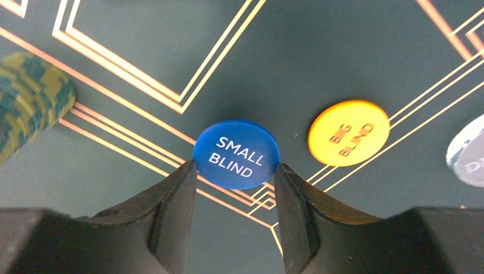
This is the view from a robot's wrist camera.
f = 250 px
<question>Guess how far the blue button disc at (236, 149) is from the lens.</question>
<answer>13.6 cm</answer>
<question>What width must the gripper clear to close on the blue button disc at (236, 149)?</question>
<answer>4.8 cm</answer>
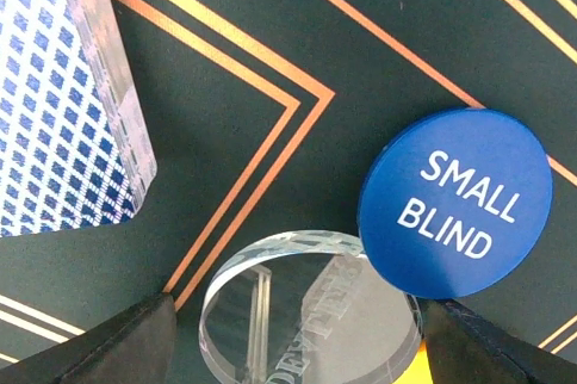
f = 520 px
<question>Guess how far the blue button disc at (454, 206) is from the lens.</question>
<answer>12.3 cm</answer>
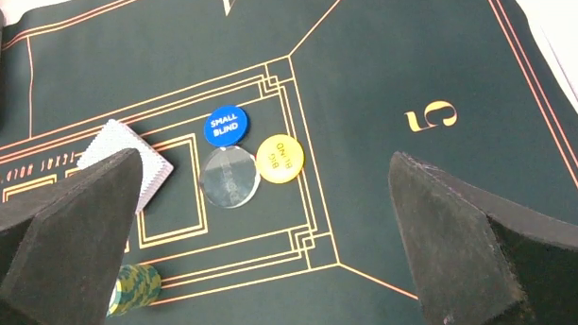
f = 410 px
<question>Guess how far the blue button disc at (224, 128) is from the lens.</question>
<answer>43.6 cm</answer>
